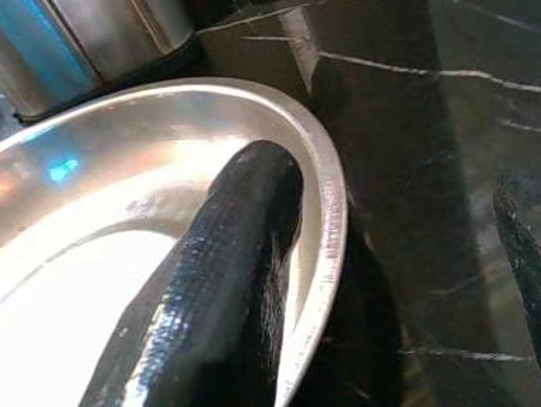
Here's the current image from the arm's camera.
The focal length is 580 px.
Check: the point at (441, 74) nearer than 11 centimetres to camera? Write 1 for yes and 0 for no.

0

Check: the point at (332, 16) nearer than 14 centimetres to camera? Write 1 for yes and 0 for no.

0

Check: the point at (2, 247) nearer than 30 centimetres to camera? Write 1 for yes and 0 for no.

1

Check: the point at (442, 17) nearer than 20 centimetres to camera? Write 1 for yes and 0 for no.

0

